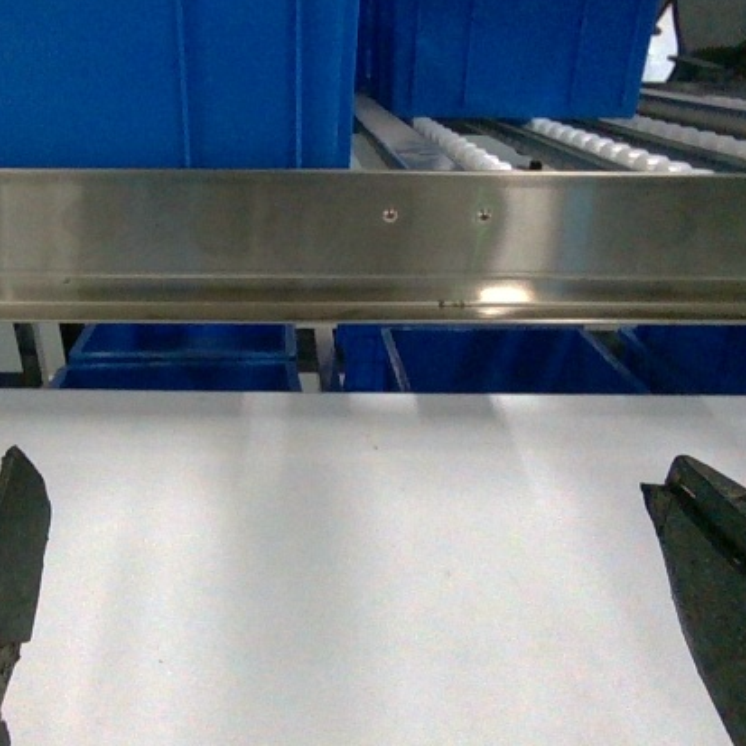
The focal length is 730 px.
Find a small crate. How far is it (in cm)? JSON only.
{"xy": [149, 374], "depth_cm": 109.0}
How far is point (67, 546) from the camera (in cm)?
41.9
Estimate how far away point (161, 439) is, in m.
0.50
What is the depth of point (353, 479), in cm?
47.1
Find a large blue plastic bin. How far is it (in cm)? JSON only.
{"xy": [91, 24], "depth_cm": 41.2}
